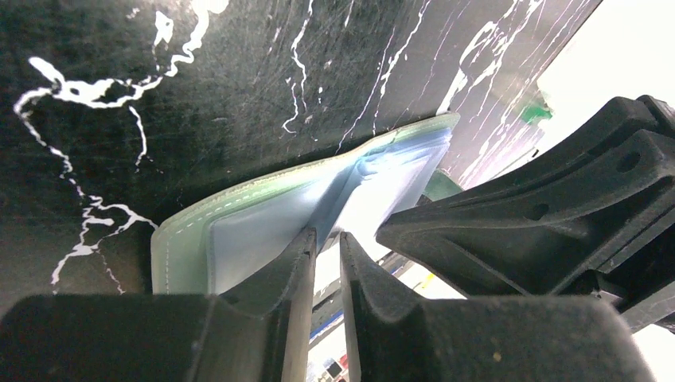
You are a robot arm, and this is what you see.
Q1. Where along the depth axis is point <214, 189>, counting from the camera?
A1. 91mm

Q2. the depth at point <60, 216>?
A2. 65mm

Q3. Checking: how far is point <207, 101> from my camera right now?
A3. 71mm

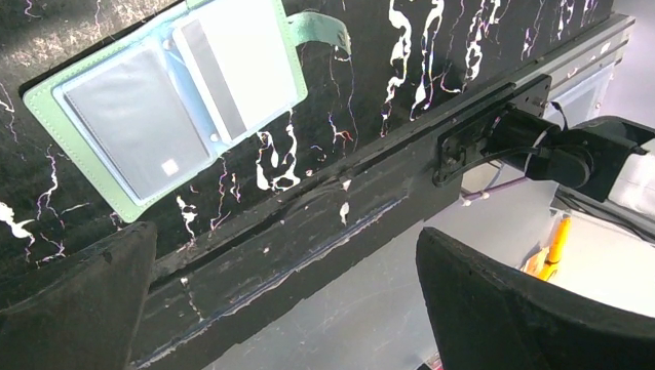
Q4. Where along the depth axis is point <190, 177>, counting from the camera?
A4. 295mm

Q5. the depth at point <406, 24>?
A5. 369mm

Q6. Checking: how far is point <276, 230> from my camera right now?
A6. 394mm

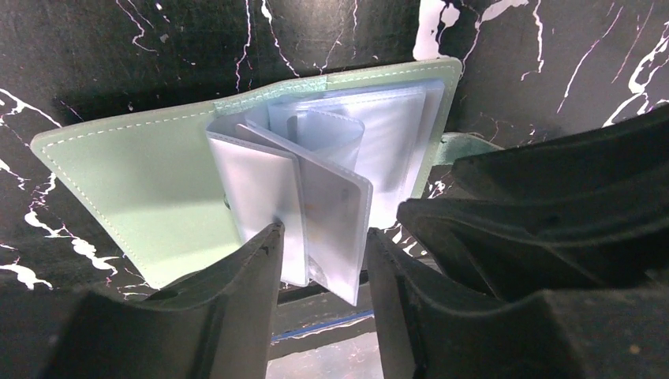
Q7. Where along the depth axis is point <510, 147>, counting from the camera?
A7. 197mm

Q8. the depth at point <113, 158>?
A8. 129mm

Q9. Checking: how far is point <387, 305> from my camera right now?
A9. 97mm

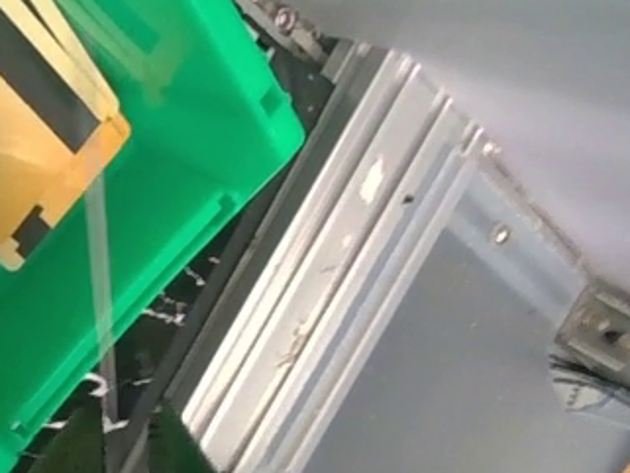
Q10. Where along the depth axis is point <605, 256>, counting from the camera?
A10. 503mm

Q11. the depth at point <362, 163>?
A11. 371mm

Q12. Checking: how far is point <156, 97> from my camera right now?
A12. 242mm

